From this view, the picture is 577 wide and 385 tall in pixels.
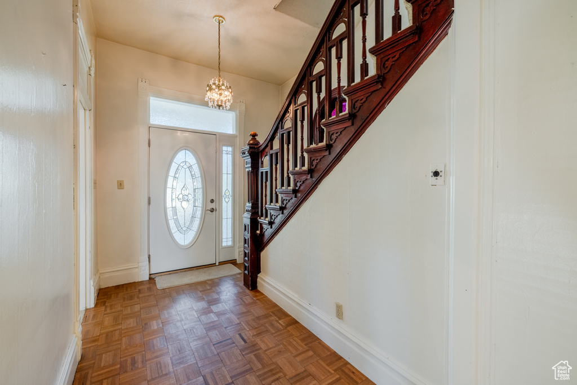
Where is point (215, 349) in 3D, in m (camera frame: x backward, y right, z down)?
(-1.80, -0.53, 1.13)

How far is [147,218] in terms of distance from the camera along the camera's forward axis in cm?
324

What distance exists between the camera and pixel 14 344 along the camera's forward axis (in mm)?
786

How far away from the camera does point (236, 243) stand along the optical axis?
396 cm

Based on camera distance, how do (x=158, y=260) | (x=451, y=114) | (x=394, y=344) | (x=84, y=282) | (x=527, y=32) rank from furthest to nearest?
(x=158, y=260)
(x=84, y=282)
(x=394, y=344)
(x=451, y=114)
(x=527, y=32)

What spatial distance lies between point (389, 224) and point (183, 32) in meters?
3.01

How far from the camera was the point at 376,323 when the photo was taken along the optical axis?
1.46 metres

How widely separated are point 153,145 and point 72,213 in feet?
6.14

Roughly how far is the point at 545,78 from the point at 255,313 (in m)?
2.40

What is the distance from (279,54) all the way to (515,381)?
366 centimetres

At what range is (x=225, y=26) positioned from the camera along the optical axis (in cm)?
269

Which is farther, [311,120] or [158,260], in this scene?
[158,260]

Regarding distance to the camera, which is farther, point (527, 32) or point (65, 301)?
point (65, 301)

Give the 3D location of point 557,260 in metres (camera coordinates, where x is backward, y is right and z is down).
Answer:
(-0.83, 0.90, 0.23)

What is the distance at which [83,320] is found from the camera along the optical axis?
7.24 ft

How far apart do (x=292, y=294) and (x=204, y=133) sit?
2.60 m

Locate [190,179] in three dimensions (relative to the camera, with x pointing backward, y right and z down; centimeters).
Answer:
(-356, -141, -19)

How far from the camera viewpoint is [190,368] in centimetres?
161

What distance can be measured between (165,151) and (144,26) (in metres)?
1.43

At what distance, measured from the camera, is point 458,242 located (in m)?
1.05

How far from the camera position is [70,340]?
1533 millimetres

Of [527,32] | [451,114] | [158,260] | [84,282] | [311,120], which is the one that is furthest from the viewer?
[158,260]

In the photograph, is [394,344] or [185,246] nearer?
[394,344]
